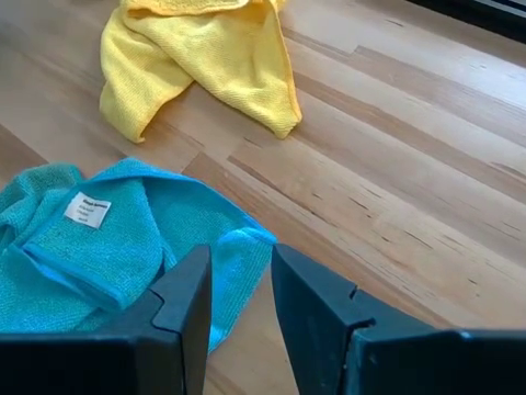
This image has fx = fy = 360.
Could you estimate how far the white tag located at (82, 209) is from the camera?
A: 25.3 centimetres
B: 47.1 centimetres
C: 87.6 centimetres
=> A
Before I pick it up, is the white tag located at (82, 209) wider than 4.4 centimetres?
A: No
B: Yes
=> A
